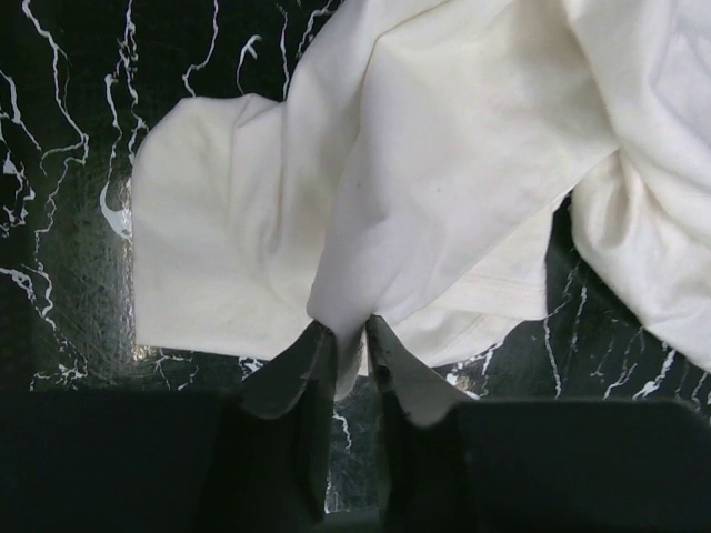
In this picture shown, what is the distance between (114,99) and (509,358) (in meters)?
0.262

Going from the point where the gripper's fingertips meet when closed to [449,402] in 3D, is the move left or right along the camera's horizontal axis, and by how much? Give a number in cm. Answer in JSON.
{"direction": "right", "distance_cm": 1.8}

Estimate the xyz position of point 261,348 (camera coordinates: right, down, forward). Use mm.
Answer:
(-51, 42, 232)

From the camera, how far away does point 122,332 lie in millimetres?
219

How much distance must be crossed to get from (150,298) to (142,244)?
0.026 m

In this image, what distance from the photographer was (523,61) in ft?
0.706

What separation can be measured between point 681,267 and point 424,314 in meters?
0.172

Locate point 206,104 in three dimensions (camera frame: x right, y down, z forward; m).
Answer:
(-0.065, -0.071, 0.185)

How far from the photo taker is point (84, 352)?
21.6 centimetres

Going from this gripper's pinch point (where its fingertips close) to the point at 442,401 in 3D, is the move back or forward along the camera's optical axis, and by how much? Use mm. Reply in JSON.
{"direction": "back", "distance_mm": 72}

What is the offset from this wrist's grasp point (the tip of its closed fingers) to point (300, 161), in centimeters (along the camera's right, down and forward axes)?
(-2.3, -6.7, 4.2)

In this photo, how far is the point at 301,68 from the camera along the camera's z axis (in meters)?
0.189

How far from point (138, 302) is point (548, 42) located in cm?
23.5

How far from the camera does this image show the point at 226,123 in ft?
0.622

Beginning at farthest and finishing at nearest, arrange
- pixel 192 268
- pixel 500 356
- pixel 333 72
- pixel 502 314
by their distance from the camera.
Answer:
pixel 500 356 → pixel 502 314 → pixel 192 268 → pixel 333 72

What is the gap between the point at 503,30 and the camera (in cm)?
20.8

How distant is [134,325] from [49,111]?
0.104 metres

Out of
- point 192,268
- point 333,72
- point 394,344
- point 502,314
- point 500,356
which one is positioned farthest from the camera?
point 500,356

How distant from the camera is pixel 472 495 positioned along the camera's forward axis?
3.4 centimetres

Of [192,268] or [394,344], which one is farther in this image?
[192,268]

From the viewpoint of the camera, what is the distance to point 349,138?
0.196m

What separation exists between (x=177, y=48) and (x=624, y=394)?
1.165ft

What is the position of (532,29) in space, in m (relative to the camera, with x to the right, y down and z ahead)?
(0.085, -0.117, 0.207)

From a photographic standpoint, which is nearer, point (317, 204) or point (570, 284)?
point (317, 204)

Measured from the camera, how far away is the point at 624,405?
0.034 metres

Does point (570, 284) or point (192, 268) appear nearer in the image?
point (192, 268)

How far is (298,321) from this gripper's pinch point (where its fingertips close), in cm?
8.9
